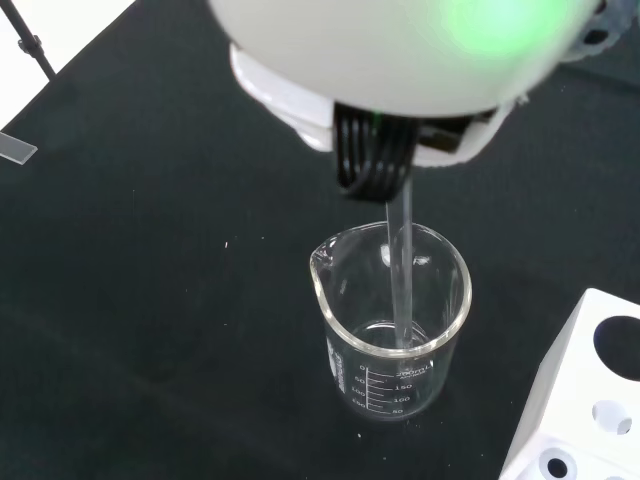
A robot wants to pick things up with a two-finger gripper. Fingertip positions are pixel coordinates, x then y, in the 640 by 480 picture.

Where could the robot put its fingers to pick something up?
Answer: [[292, 306], [483, 318]]

